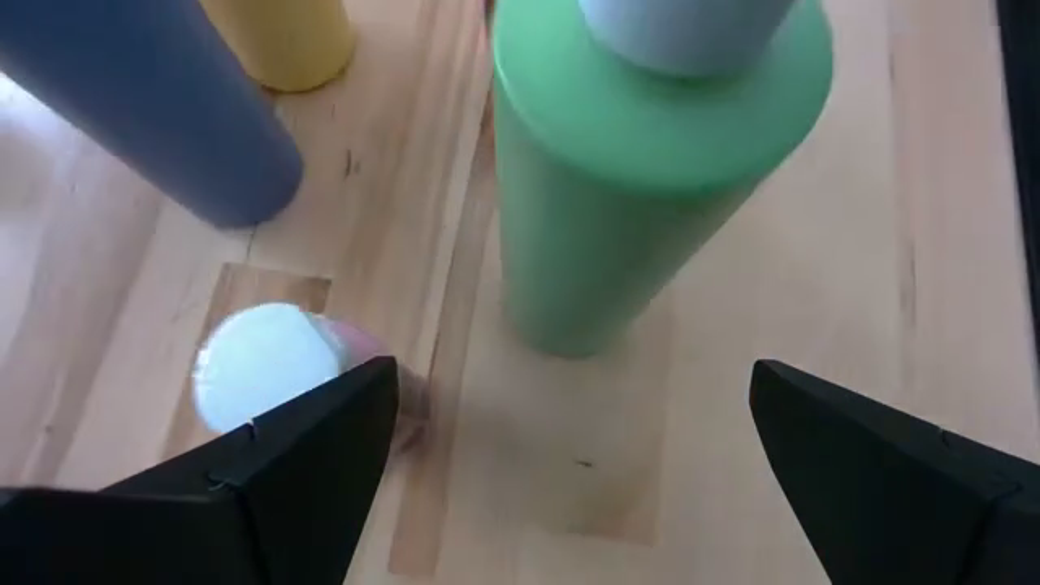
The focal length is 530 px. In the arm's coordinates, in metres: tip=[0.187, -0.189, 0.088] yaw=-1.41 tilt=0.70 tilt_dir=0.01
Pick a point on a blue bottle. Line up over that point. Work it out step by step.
Blue bottle: pixel (155, 106)
Spot straight below the gripper: (521, 429)
Offset right in the picture ≈ -0.113 m
Offset up in the picture ≈ 0.083 m
Picture right, in the arm's axes = (cos(yaw), sin(yaw)) = (cos(-1.41), sin(-1.41)) = (0.160, -0.987)
Picture up, in the arm's axes = (-sin(yaw), cos(yaw)) = (0.987, 0.160)
Move = offset right × picture right + offset up × picture up = -0.113 × (0.160, -0.987) + 0.083 × (0.987, 0.160) = (0.064, 0.125) m
Goal = tip + move = (0.187, -0.189) + (0.064, 0.125) = (0.251, -0.064) m
Length of the move = √(0.064² + 0.125²) = 0.140 m
Lined up already (within 0.02 m)? 0.140 ≥ 0.02, so no
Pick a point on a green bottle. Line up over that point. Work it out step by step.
Green bottle: pixel (626, 179)
Spot straight below the gripper: (521, 429)
Offset right in the picture ≈ -0.002 m
Offset up in the picture ≈ 0.022 m
Picture right, in the arm's axes = (cos(yaw), sin(yaw)) = (cos(-1.41), sin(-1.41)) = (0.160, -0.987)
Picture up, in the arm's axes = (-sin(yaw), cos(yaw)) = (0.987, 0.160)
Move = offset right × picture right + offset up × picture up = -0.002 × (0.160, -0.987) + 0.022 × (0.987, 0.160) = (0.021, 0.005) m
Goal = tip + move = (0.187, -0.189) + (0.021, 0.005) = (0.208, -0.184) m
Length of the move = √(0.021² + 0.005²) = 0.022 m
Lined up already (within 0.02 m)? 0.022 ≥ 0.02, so no
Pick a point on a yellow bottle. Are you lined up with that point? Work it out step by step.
Yellow bottle: pixel (286, 39)
Spot straight below the gripper: (521, 429)
Offset right in the picture ≈ -0.097 m
Offset up in the picture ≈ 0.146 m
Picture right, in the arm's axes = (cos(yaw), sin(yaw)) = (cos(-1.41), sin(-1.41)) = (0.160, -0.987)
Picture up, in the arm's axes = (-sin(yaw), cos(yaw)) = (0.987, 0.160)
Move = offset right × picture right + offset up × picture up = -0.097 × (0.160, -0.987) + 0.146 × (0.987, 0.160) = (0.129, 0.119) m
Goal = tip + move = (0.187, -0.189) + (0.129, 0.119) = (0.316, -0.070) m
Length of the move = √(0.129² + 0.119²) = 0.176 m
Lined up (within 0.02 m)? 0.176 ≥ 0.02, so no
